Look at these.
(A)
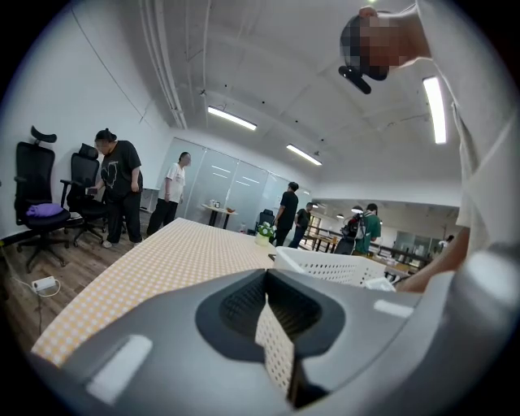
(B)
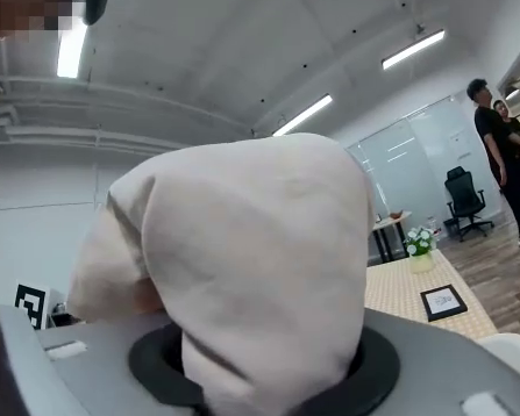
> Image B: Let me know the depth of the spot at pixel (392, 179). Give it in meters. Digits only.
2.75
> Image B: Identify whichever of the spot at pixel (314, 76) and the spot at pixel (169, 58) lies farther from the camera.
spot at pixel (314, 76)
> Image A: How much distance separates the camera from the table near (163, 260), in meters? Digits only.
0.33
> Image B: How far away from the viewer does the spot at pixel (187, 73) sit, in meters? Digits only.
2.16
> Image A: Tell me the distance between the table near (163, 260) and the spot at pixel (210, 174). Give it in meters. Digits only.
3.47
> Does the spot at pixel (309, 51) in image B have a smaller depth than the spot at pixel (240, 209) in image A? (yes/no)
yes
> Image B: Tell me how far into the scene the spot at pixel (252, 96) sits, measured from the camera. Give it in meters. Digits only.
3.02
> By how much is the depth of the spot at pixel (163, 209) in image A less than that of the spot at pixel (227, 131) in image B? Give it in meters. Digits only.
1.68
